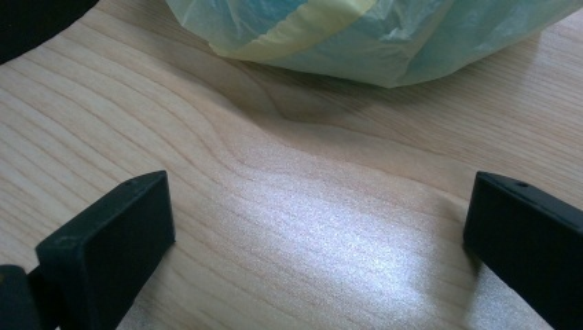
depth reading for the point at (277,15) (mm) = 90
the point at (223,121) camera distance (mm) = 116
straight-line distance the point at (329,160) to the point at (223,121) (mm) = 43
deeper object, the point at (112,19) vs the point at (145,310) = point at (112,19)
straight-line distance the point at (112,19) to the point at (333,156) (mm) = 125
